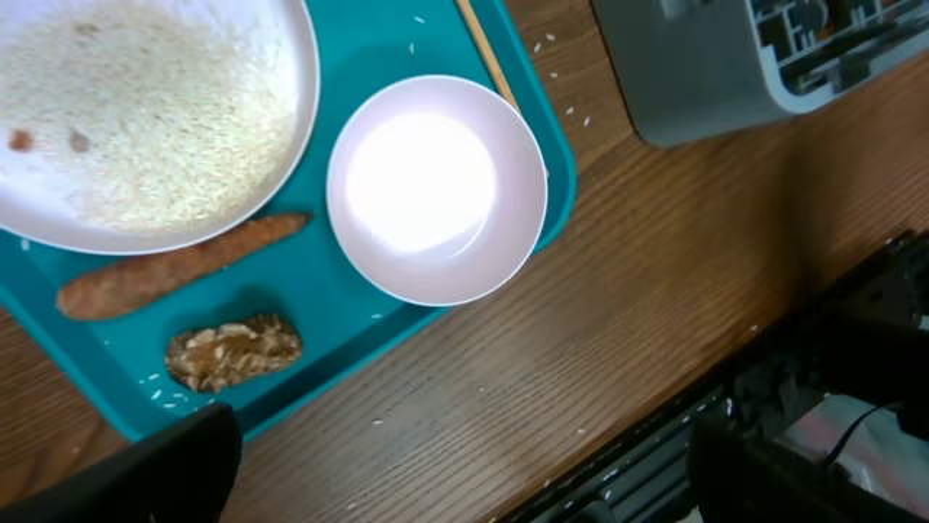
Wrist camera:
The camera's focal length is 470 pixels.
Prompt: Before approaching the rice seen at x=147, y=100, how far must I move horizontally and vertically to be lined up? Tell me briefly.
Response: 6.3 inches left and 1.6 inches up.

Prompt: How far is the rice seen at x=147, y=100 beyond where the jaws currently end, along the gripper axis? Tell me briefly.
Response: 6.9 inches from the fingertips.

Prompt: Right or left: which way to slide the gripper toward the bowl seen at x=437, y=188? Tell me briefly.
Response: Left, no doubt.

Prompt: Looking down the gripper's axis, how far ahead of the tips is the bowl seen at x=437, y=188? Tell me briefly.
Response: Roughly 8.3 inches.

